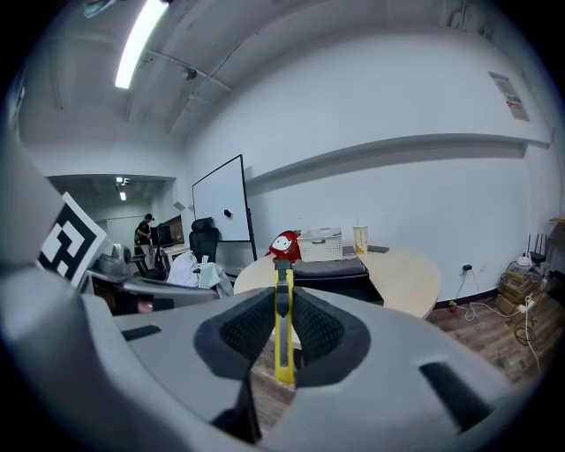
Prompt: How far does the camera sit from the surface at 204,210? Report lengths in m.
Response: 1.72 m

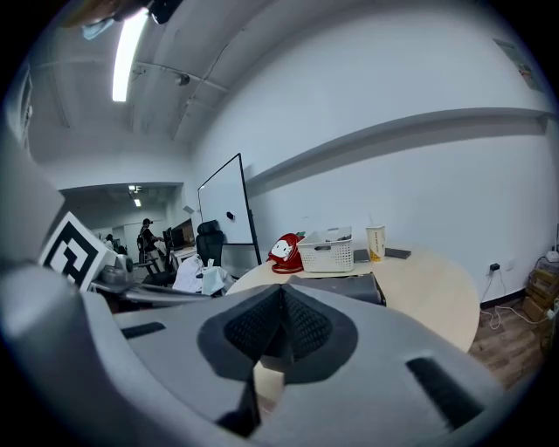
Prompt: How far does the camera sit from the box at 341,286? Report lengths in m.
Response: 0.29 m

